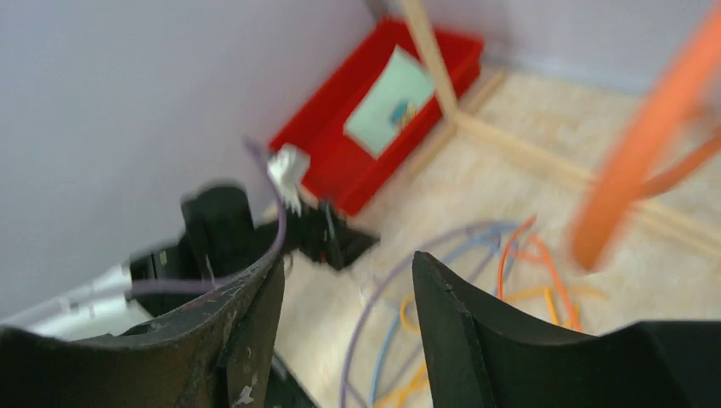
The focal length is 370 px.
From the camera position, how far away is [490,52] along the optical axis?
0.720 m

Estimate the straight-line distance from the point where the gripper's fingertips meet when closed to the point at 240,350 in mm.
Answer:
66

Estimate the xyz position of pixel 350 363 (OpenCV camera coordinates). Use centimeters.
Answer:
(-1.7, 26.7, 62.3)

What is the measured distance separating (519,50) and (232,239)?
602 millimetres

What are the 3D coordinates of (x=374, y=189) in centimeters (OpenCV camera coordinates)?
(2.6, -3.3, 71.4)

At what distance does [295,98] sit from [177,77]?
0.259 m

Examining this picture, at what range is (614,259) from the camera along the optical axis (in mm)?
516

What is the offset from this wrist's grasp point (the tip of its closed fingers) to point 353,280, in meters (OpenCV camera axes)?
(-0.011, 0.122, 0.554)

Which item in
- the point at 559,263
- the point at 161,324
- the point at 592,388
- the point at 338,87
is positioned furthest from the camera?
the point at 338,87

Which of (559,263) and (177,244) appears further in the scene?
(559,263)

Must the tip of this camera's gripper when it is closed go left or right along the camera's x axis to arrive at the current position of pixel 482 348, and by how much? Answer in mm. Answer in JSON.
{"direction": "right", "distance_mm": 27}

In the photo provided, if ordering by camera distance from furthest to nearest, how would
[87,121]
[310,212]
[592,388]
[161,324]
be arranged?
[87,121] > [310,212] > [161,324] > [592,388]

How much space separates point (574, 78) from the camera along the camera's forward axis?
25.25 inches

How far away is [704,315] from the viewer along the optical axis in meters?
0.442

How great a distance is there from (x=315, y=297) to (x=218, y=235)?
1.194 feet

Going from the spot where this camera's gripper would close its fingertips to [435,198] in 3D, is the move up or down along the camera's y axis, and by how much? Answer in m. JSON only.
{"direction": "up", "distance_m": 0.036}

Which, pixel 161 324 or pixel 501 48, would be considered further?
pixel 501 48

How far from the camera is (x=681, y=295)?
1.512 ft

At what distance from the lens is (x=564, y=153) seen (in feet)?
2.076

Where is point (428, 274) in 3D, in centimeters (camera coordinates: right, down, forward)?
(2.2, 2.2, 12.0)

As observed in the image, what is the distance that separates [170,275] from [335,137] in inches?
23.64

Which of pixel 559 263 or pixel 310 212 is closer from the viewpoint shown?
pixel 310 212

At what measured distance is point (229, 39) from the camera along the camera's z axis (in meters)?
0.709

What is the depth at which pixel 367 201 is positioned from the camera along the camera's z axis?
0.725 meters

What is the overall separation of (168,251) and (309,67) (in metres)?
0.596

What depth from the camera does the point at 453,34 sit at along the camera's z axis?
725mm

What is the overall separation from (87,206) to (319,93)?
520 mm
